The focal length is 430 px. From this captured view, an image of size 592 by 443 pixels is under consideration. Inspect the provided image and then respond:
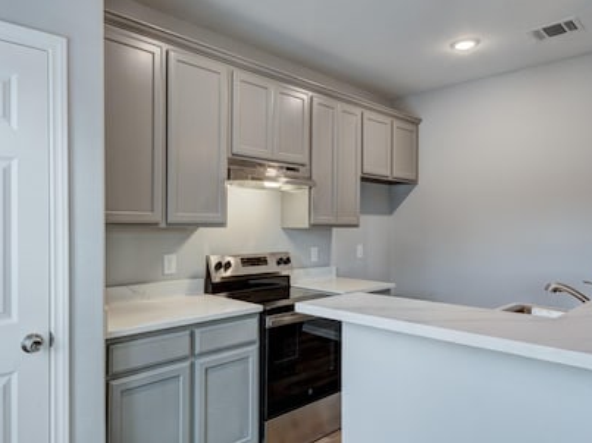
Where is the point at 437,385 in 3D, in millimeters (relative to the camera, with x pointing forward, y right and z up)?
(1238, 401, -468)

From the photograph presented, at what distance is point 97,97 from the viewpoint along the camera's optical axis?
1.71 meters

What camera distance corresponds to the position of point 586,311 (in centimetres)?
125

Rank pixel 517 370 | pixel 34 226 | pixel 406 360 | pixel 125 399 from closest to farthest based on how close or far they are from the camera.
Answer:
pixel 517 370
pixel 406 360
pixel 34 226
pixel 125 399

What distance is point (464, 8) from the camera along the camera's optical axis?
8.33 ft

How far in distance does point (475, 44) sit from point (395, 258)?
2030mm

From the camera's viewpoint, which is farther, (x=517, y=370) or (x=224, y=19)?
(x=224, y=19)

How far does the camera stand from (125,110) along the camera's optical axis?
2121 millimetres

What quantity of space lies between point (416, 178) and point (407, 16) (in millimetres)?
1733

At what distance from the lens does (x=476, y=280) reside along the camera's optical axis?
3734mm

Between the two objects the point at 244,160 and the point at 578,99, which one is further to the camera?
the point at 578,99

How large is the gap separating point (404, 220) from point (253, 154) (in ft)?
6.63

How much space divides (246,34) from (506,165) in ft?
7.57

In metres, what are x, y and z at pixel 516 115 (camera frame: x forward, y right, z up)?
(3.55, 1.77, 0.86)

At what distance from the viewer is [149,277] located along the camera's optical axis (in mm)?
2547

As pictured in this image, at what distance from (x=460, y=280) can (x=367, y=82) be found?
1929 mm

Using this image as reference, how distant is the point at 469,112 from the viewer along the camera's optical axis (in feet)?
12.4

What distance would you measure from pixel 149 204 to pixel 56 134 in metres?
0.69

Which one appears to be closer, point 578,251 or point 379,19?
point 379,19

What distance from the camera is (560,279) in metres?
3.31

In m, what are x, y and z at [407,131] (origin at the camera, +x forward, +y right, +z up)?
(3.99, 1.02, 0.82)

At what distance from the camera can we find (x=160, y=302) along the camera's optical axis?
8.06 ft

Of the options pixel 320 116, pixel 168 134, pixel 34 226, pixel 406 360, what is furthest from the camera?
pixel 320 116
